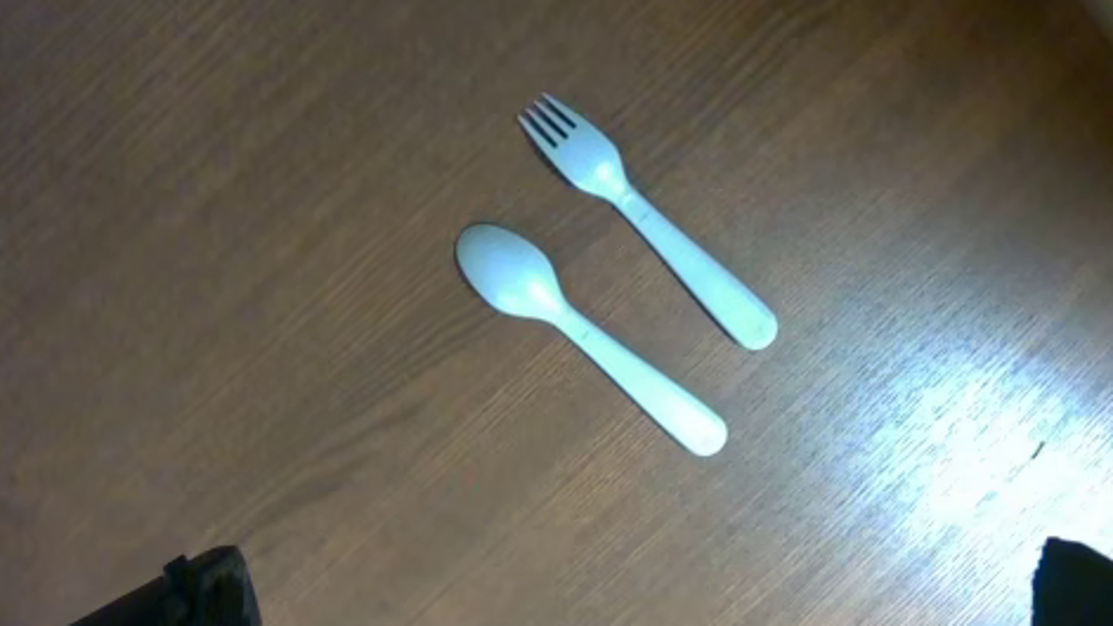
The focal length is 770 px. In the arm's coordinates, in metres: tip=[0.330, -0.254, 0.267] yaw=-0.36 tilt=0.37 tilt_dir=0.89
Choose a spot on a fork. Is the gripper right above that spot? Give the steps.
Fork: pixel (570, 142)
Where the gripper would land: (556, 339)
Offset right in the image ≈ 0.007 m
Offset up in the image ≈ 0.091 m
Image right, in the arm's axes = (cos(yaw), sin(yaw)) = (cos(-0.36), sin(-0.36)) = (0.936, -0.352)
Image up, in the arm's axes = (-sin(yaw), cos(yaw)) = (0.352, 0.936)
Move = offset right · image right + offset up · image up = 0.007 · (0.936, -0.352) + 0.091 · (0.352, 0.936) = (0.039, 0.083) m
Target = tip + move = (0.330, -0.254) + (0.039, 0.083) = (0.369, -0.171) m
Distance to move = √(0.039² + 0.083²) = 0.092 m
Lined up (within 0.02 m)? 0.092 ≥ 0.02, so no
